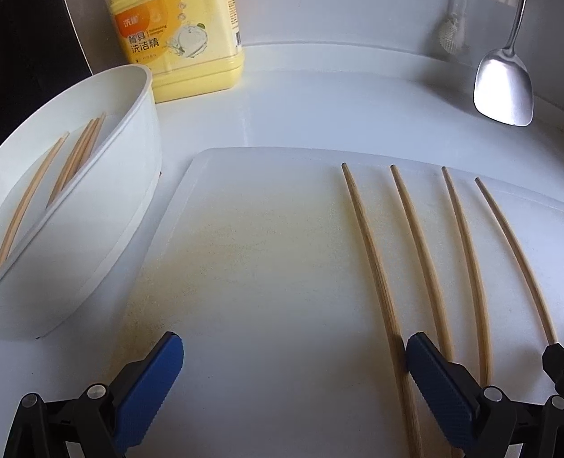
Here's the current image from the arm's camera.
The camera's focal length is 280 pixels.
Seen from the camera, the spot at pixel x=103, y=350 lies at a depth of 12.8 cm.
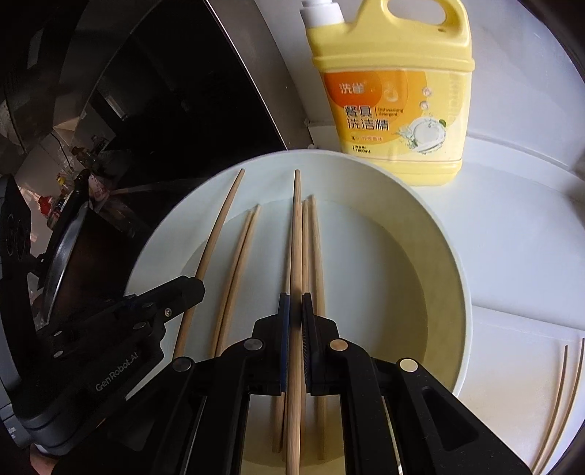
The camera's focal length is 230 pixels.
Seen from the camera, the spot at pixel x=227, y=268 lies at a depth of 22.4 cm.
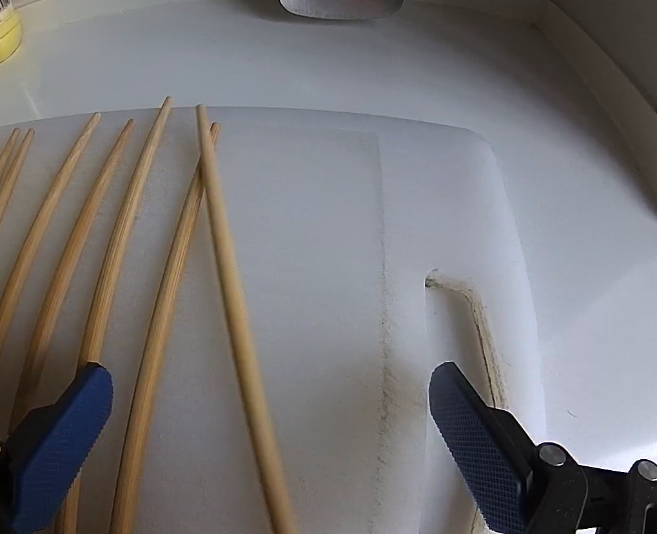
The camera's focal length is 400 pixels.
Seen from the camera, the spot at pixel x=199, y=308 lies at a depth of 12.9 cm.
